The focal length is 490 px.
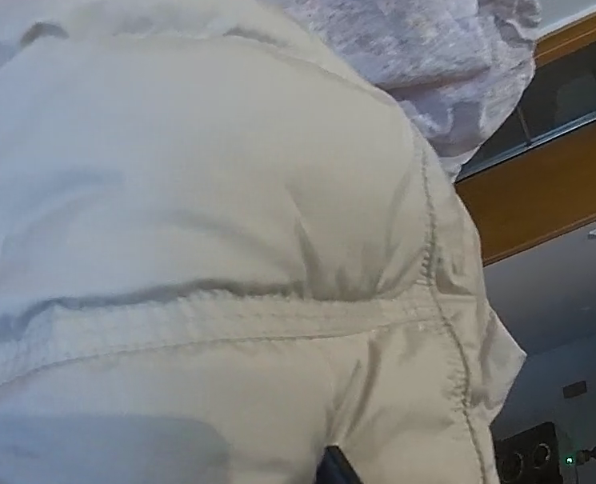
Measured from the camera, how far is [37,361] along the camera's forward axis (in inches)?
3.20

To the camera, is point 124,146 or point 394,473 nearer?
point 124,146

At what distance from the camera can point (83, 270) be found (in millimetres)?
86

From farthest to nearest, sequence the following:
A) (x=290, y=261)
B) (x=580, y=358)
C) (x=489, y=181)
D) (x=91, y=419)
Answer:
(x=580, y=358)
(x=489, y=181)
(x=290, y=261)
(x=91, y=419)

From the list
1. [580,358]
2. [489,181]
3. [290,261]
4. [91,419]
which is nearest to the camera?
[91,419]

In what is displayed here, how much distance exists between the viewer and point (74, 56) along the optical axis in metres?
0.10

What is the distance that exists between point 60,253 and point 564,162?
1818mm

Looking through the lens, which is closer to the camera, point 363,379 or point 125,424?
point 125,424

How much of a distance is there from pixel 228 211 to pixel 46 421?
5.5 centimetres

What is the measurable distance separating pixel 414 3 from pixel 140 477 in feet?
1.27

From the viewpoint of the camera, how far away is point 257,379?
0.09 meters

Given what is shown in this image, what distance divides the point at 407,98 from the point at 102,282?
43.0cm

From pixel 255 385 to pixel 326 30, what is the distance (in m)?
0.33

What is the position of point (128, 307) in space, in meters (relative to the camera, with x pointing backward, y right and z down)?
(-0.087, -0.031, 0.012)

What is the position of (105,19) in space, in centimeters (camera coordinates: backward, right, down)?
(-11.1, -4.4, -5.9)

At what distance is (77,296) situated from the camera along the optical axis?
0.08m

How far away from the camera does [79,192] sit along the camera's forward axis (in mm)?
91

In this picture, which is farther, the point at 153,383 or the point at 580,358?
the point at 580,358

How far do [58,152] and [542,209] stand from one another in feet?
5.83

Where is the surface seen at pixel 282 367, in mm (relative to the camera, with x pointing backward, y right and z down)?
(-99, -3, 26)

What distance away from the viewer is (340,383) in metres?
0.11

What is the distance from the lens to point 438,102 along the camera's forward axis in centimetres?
47.1

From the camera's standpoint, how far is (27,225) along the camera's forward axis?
3.50 inches
